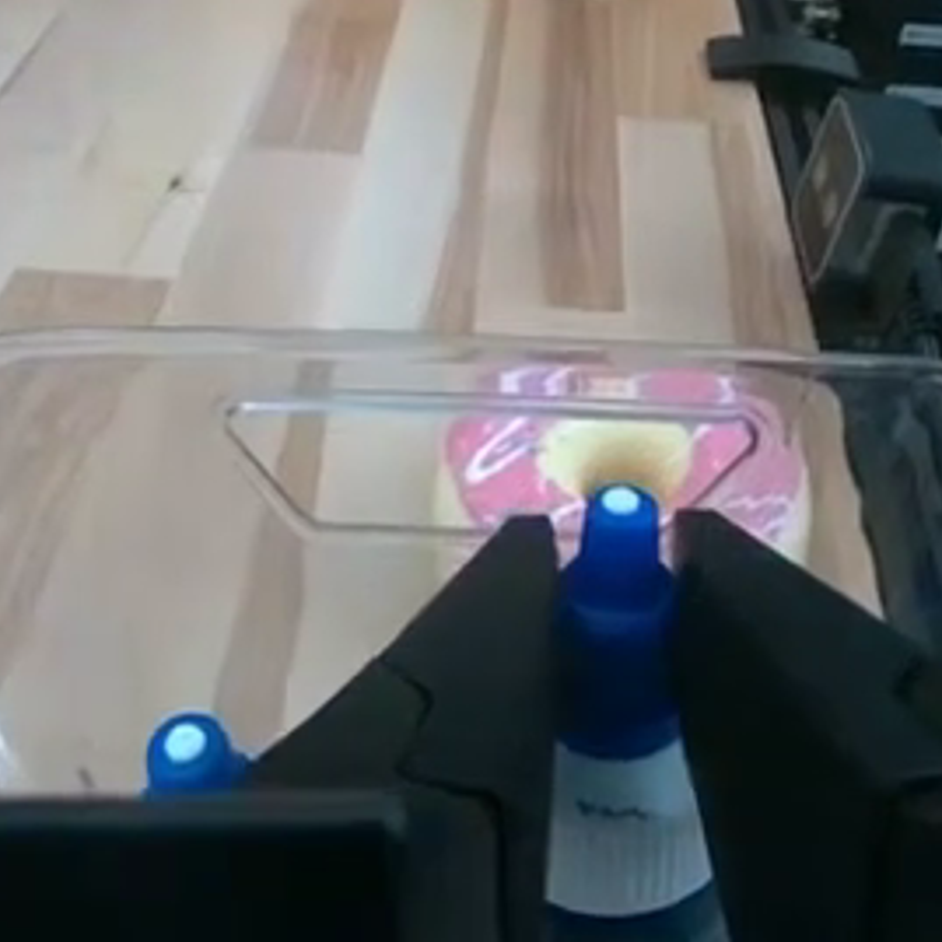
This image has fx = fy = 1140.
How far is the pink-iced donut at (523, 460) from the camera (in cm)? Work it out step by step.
Physical size ~ 7.8 cm
Edges: (446, 437), (802, 470)
Size in pixels = sqrt((802 - 446)**2 + (470 - 437)**2) = 358 px
Depth = focal length * physical size / size in pixels = 1140 * 7.8 / 358 = 24.8 cm
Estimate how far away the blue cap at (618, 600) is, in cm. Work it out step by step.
Physical size ~ 2.4 cm
Edges: (618, 485), (618, 758)
Size in pixels = 758 - 485 = 273 px
Depth = focal length * physical size / size in pixels = 1140 * 2.4 / 273 = 10.0 cm
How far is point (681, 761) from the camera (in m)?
0.10
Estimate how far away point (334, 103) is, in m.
0.41
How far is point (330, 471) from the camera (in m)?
0.28
